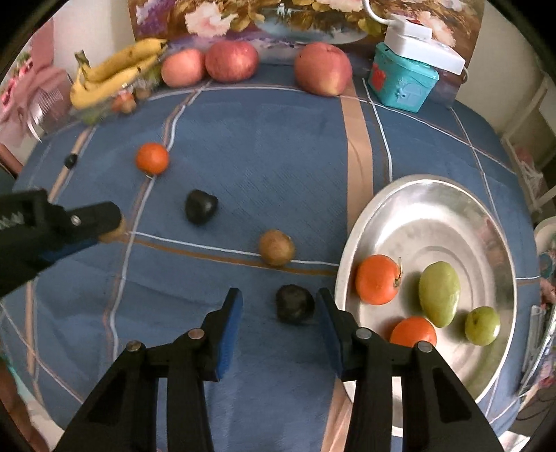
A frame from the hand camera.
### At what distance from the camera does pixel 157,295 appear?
around 15.4cm

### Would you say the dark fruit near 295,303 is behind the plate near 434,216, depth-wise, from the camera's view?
no

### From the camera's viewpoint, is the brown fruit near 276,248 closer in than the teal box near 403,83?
yes

